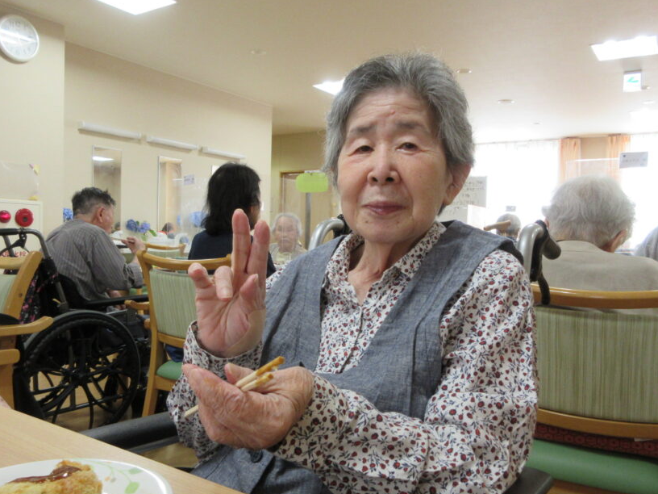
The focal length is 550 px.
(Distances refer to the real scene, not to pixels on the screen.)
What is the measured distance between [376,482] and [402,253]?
488 millimetres

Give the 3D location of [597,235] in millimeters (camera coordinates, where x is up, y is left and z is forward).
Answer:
(39, -924, 1909)

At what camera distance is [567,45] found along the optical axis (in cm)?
524

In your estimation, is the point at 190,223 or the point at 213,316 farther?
the point at 190,223

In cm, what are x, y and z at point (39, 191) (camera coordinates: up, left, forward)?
(48, 250, 474)

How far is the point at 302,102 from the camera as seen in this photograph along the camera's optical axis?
25.0 feet

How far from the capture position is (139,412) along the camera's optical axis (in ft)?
9.72

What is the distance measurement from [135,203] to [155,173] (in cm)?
43

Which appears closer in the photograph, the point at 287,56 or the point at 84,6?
the point at 84,6

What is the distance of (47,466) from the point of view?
633 millimetres

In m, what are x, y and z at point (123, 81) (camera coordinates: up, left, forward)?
(1.77, 2.19, 5.92)

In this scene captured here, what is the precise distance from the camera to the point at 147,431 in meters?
0.95

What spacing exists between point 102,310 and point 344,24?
3204 mm

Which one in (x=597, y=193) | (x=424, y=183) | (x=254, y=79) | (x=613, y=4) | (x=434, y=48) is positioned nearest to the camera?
(x=424, y=183)

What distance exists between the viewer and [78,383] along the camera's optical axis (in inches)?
98.3

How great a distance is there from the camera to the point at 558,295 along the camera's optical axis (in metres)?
1.29

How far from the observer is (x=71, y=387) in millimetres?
2473

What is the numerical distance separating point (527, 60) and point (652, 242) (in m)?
2.90

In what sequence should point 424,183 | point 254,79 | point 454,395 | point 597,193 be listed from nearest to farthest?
1. point 454,395
2. point 424,183
3. point 597,193
4. point 254,79

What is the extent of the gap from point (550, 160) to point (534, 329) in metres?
10.1

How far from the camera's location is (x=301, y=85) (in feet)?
22.2

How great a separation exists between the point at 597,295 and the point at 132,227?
5.49 metres

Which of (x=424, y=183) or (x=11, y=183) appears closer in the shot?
(x=424, y=183)
